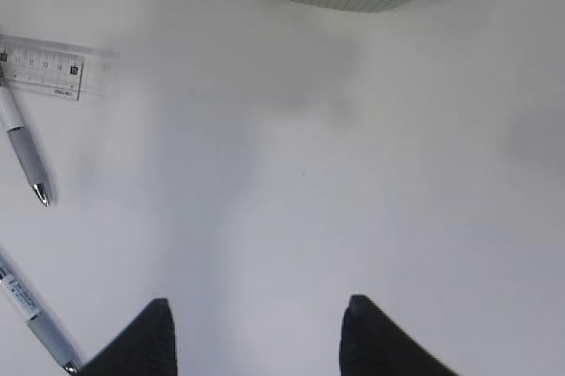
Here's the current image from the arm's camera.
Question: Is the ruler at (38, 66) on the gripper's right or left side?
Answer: left

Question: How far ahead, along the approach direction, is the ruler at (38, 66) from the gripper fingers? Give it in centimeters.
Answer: 24.0

